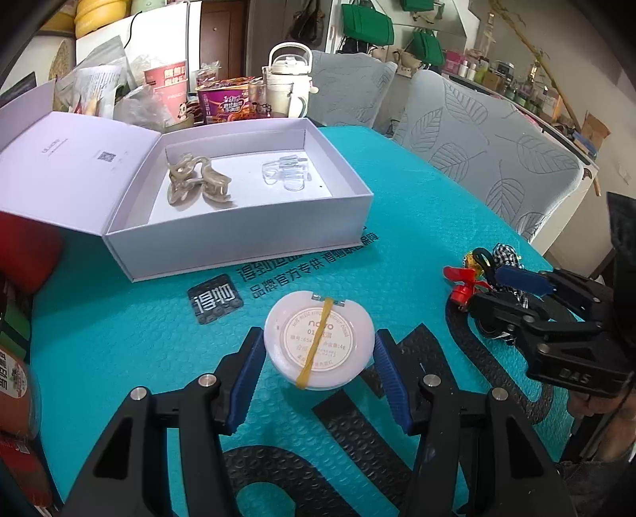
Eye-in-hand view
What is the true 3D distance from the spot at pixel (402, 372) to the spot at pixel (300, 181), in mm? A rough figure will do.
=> 241 mm
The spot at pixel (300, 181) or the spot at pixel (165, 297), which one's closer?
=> the spot at pixel (165, 297)
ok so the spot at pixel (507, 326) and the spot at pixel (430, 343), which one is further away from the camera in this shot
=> the spot at pixel (430, 343)
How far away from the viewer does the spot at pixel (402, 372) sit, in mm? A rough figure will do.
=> 78 mm
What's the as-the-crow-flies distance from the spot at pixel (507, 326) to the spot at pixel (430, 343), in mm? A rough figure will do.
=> 64 mm
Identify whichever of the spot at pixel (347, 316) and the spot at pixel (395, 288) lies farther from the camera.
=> the spot at pixel (395, 288)
